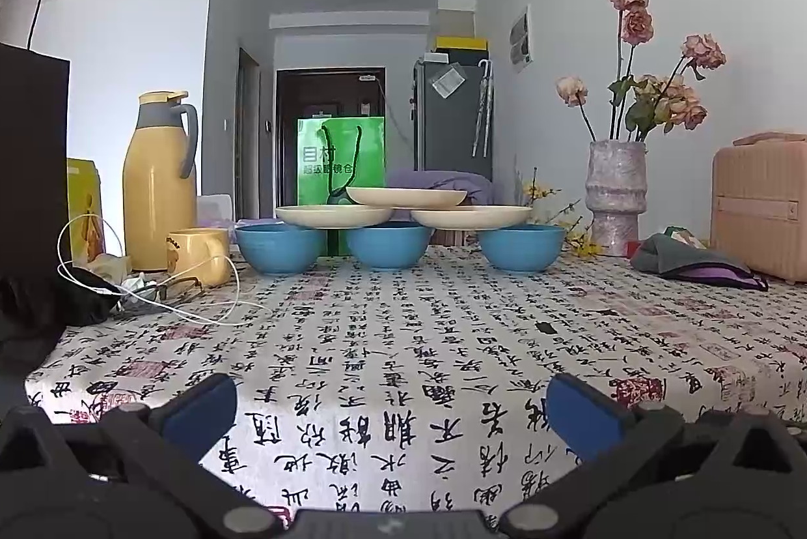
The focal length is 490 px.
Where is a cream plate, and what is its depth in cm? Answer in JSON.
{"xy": [468, 219], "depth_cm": 67.5}
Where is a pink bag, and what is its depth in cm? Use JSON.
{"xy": [783, 192], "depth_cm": 59.0}
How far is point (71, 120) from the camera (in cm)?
275.4
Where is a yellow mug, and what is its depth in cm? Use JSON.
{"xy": [197, 254], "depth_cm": 61.0}
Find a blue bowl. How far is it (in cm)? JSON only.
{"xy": [526, 248], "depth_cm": 69.7}
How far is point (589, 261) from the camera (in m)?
0.849
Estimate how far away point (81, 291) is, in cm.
43.2
